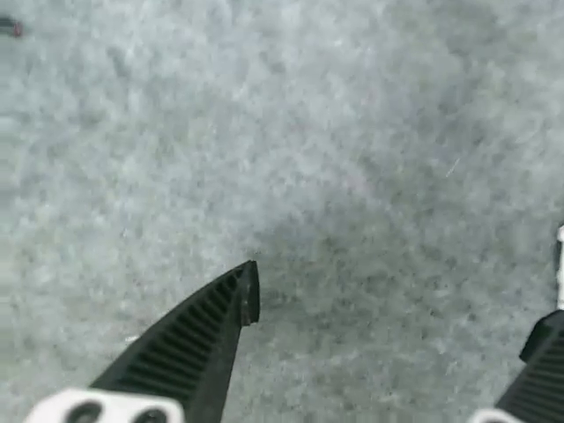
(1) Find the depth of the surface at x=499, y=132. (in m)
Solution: Depth: 0.148m.
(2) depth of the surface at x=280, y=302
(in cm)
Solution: 13.8cm or so.
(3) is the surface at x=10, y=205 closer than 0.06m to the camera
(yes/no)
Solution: No
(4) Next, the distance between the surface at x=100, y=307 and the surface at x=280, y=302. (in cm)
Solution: It's about 5.9cm.
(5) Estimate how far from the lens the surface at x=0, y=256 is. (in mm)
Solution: 124mm from the camera.
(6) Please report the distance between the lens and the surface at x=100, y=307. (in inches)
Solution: Its depth is about 5.1in.
